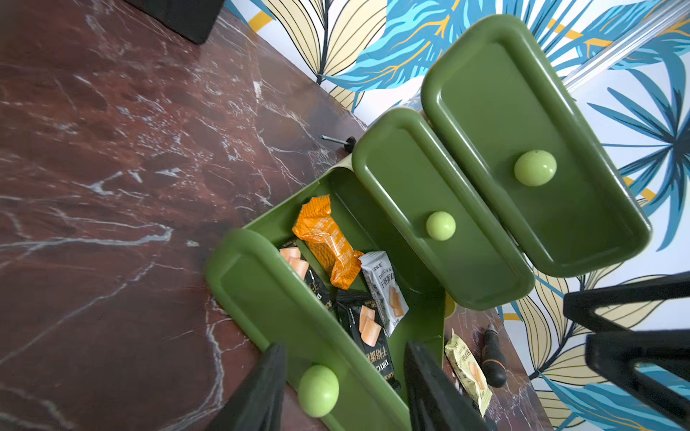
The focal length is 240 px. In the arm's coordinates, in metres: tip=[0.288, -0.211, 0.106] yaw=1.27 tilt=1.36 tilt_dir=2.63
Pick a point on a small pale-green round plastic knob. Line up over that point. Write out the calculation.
Small pale-green round plastic knob: pixel (535, 165)
Where the gripper would land: (229, 395)
Offset right in the image ≈ 0.088 m
Offset up in the image ≈ 0.108 m
Image right, in the arm's axes = (cos(yaw), sin(yaw)) = (cos(1.27), sin(1.27)) = (0.296, 0.955)
Image up, in the arm's axes = (-sin(yaw), cos(yaw)) = (-0.955, 0.296)
Move = offset right × image right + offset up × image up = 0.088 × (0.296, 0.955) + 0.108 × (-0.955, 0.296) = (-0.077, 0.116) m
New position = tip + move = (0.288, -0.211) + (-0.077, 0.116) = (0.211, -0.095) m
Distance to move = √((-0.077)² + 0.116²) = 0.139 m
Lined up before moving (within 0.02 m)? 0.139 ≥ 0.02, so no
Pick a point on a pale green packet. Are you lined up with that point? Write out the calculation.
Pale green packet: pixel (468, 370)
Where the gripper would land: (229, 395)
Offset right in the image ≈ 0.303 m
Offset up in the image ≈ 0.064 m
Image right, in the arm's axes = (cos(yaw), sin(yaw)) = (cos(1.27), sin(1.27)) = (0.296, 0.955)
Image up, in the arm's axes = (-sin(yaw), cos(yaw)) = (-0.955, 0.296)
Move = offset right × image right + offset up × image up = 0.303 × (0.296, 0.955) + 0.064 × (-0.955, 0.296) = (0.029, 0.308) m
New position = tip + move = (0.288, -0.211) + (0.029, 0.308) = (0.317, 0.097) m
Distance to move = √(0.029² + 0.308²) = 0.309 m
Lined up (within 0.02 m)? 0.309 ≥ 0.02, so no
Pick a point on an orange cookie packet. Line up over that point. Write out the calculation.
Orange cookie packet: pixel (317, 229)
Where the gripper would land: (229, 395)
Offset right in the image ≈ 0.028 m
Offset up in the image ≈ 0.121 m
Image right, in the arm's axes = (cos(yaw), sin(yaw)) = (cos(1.27), sin(1.27)) = (0.296, 0.955)
Image up, in the arm's axes = (-sin(yaw), cos(yaw)) = (-0.955, 0.296)
Move = offset right × image right + offset up × image up = 0.028 × (0.296, 0.955) + 0.121 × (-0.955, 0.296) = (-0.107, 0.063) m
New position = tip + move = (0.288, -0.211) + (-0.107, 0.063) = (0.181, -0.148) m
Distance to move = √((-0.107)² + 0.063²) = 0.124 m
Lined up before moving (within 0.02 m)? 0.124 ≥ 0.02, so no
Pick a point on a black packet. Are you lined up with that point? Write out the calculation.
Black packet: pixel (350, 300)
Where the gripper would land: (229, 395)
Offset right in the image ≈ 0.077 m
Offset up in the image ≈ 0.075 m
Image right, in the arm's axes = (cos(yaw), sin(yaw)) = (cos(1.27), sin(1.27)) = (0.296, 0.955)
Image up, in the arm's axes = (-sin(yaw), cos(yaw)) = (-0.955, 0.296)
Move = offset right × image right + offset up × image up = 0.077 × (0.296, 0.955) + 0.075 × (-0.955, 0.296) = (-0.049, 0.096) m
New position = tip + move = (0.288, -0.211) + (-0.049, 0.096) = (0.239, -0.115) m
Distance to move = √((-0.049)² + 0.096²) = 0.108 m
Lined up (within 0.02 m)? 0.108 ≥ 0.02, so no
